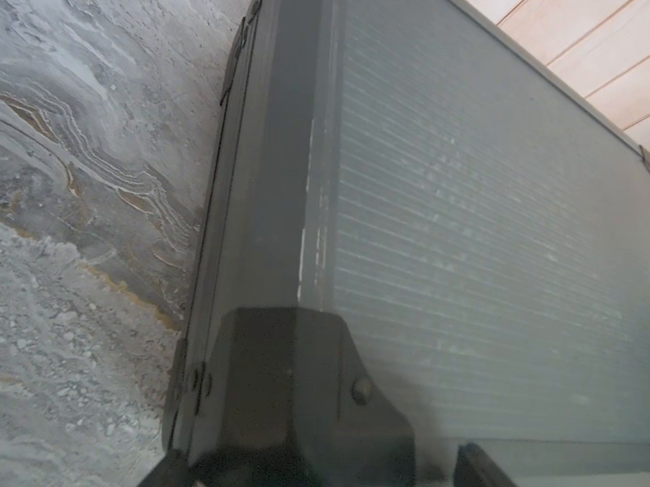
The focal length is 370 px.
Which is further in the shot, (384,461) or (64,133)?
(64,133)

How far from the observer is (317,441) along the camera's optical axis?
81mm

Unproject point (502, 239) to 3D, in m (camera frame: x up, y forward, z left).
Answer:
(0.001, 0.146, -0.070)

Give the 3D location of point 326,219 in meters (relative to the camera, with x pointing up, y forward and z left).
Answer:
(0.006, 0.102, 0.000)

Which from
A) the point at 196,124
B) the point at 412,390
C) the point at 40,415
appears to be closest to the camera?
the point at 412,390

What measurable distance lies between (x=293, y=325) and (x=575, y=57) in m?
0.466

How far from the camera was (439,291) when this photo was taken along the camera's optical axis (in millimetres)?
119

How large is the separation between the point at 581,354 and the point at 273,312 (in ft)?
0.455

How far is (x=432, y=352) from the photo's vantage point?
109mm

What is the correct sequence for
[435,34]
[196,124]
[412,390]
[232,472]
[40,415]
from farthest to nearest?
[196,124] → [435,34] → [40,415] → [412,390] → [232,472]

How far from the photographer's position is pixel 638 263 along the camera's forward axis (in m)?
0.211

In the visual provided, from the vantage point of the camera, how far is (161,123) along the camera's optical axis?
19.0 cm

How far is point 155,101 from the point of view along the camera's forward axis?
0.630ft

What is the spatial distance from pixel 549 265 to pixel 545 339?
33 mm

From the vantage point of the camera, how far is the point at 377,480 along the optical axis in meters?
0.085

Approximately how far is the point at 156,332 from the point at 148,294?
0.016m

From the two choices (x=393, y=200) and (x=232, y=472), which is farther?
(x=393, y=200)

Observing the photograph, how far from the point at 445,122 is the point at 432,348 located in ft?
0.273

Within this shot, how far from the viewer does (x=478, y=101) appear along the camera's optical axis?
163 millimetres

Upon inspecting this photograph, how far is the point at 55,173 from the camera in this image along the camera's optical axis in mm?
159

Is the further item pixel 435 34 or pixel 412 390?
pixel 435 34

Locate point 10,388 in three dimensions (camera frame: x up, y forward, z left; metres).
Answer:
(-0.049, 0.131, 0.113)

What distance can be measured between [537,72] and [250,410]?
0.218 meters
